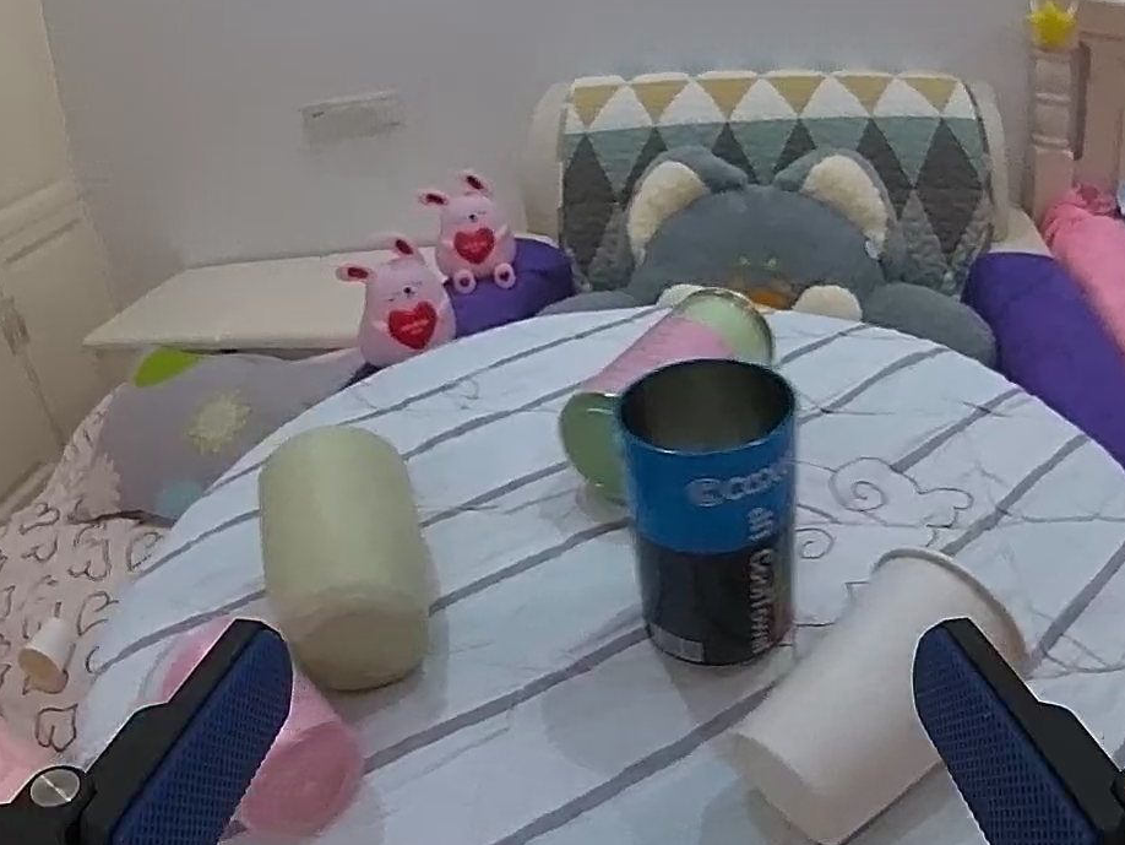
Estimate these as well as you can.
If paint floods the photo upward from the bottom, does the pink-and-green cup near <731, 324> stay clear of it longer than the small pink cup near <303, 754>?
Yes
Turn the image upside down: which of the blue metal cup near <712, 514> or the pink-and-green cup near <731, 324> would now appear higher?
The blue metal cup
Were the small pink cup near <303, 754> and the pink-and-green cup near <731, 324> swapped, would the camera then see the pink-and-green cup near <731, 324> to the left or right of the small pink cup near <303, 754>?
Left
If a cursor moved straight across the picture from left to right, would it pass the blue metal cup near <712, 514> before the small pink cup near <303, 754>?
No
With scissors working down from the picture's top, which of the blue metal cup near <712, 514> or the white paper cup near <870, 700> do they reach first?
The blue metal cup
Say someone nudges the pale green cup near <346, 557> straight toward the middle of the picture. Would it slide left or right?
Right
